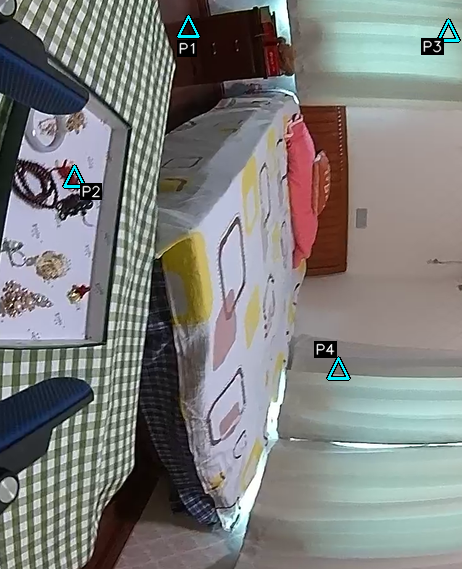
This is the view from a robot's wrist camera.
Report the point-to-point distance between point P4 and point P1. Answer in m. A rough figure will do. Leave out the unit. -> 2.3
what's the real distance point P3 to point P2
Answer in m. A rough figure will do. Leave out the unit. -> 2.7
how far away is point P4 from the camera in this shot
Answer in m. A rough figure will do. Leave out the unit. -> 2.2
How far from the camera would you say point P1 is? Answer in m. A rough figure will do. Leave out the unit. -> 2.0
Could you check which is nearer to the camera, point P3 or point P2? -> point P2
